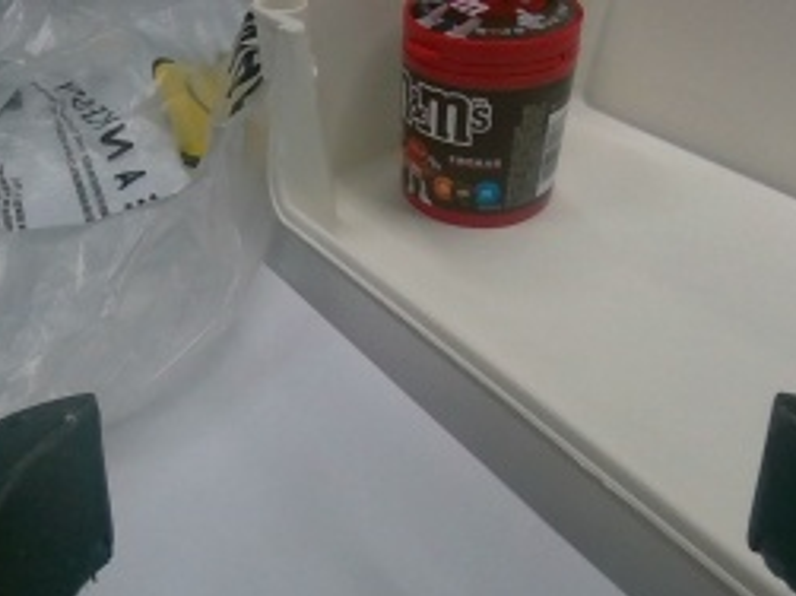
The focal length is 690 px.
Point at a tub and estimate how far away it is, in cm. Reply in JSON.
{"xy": [489, 106], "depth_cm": 23.9}
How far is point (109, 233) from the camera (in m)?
0.20
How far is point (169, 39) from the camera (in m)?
0.37
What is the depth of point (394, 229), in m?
0.28
